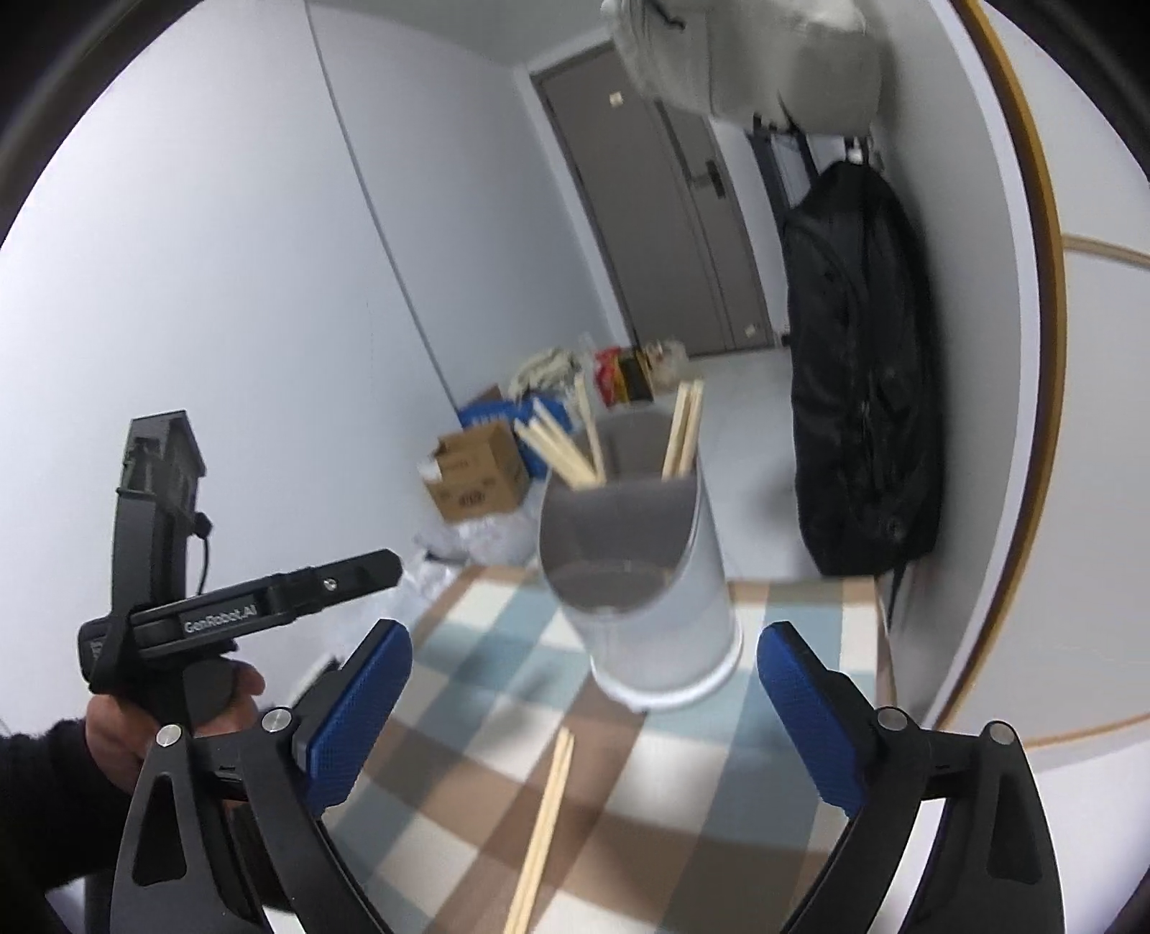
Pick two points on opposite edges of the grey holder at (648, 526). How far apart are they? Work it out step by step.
Real span: about 19.9 cm
Opposite edges: (598, 421), (667, 708)
Span in the image = sqrt((667 - 598)^2 + (708 - 421)^2) = 295 px
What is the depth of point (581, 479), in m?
0.300
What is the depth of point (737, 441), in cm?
143.8
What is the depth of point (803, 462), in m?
0.419
